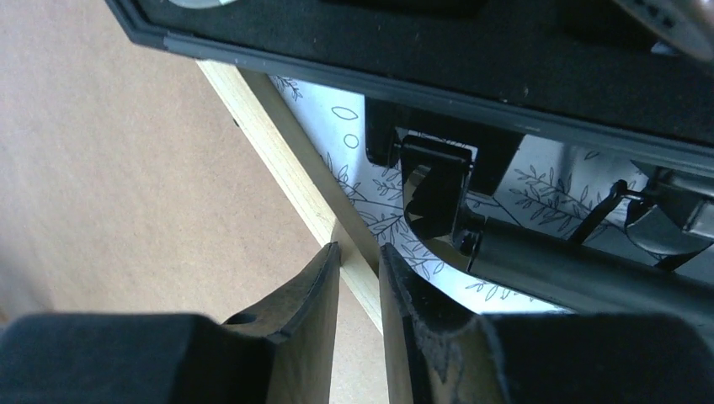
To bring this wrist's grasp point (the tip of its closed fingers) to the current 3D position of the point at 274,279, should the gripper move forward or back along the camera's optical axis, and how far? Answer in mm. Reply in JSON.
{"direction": "forward", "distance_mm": 33}

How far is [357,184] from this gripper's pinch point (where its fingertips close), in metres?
0.03

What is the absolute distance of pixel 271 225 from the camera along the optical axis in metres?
0.17

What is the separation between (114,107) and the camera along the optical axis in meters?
0.19

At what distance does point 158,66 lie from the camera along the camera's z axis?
0.16 metres

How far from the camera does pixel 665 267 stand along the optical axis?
0.339 feet

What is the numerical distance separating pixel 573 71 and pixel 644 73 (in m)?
0.01

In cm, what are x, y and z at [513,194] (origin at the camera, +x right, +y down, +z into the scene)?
(5.4, -0.4, 13.0)

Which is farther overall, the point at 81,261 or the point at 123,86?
the point at 81,261

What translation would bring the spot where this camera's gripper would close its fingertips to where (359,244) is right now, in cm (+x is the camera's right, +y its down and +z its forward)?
(0.1, -0.4, -1.0)

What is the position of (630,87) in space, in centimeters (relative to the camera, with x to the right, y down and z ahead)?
(5.0, -2.2, 6.7)

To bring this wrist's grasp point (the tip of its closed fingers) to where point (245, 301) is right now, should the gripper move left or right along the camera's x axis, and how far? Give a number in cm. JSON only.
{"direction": "left", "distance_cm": 6.1}

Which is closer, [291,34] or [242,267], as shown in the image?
[291,34]

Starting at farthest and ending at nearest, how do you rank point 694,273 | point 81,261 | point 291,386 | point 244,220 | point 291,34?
point 81,261
point 244,220
point 694,273
point 291,34
point 291,386

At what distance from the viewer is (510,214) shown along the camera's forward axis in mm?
132

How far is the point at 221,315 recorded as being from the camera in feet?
0.68

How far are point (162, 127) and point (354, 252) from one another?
4.51 inches

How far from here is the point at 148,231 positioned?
208mm

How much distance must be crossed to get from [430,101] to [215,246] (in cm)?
14.7

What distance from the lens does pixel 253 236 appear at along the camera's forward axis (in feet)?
0.57

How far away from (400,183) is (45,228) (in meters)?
0.27

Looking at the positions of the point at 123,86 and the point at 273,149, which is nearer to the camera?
the point at 273,149

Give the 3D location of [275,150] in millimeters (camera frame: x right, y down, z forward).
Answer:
(-31, -21, 134)

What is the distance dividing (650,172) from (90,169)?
0.27 m

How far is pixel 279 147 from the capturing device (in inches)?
5.26

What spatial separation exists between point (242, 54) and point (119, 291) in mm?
226

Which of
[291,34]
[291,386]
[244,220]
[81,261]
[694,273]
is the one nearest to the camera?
[291,386]
